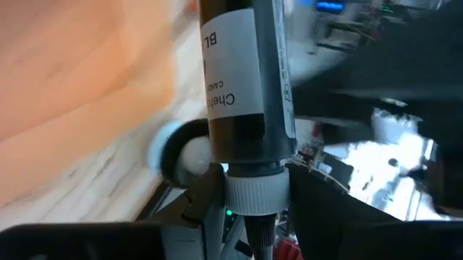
(1) To center the cylinder @ [247, 75] on the gripper's axis, what sideways and vertical motion is required? Reply in plain English.
Solution: 5 millimeters left and 45 millimeters up to line up with the cylinder @ [247, 75].
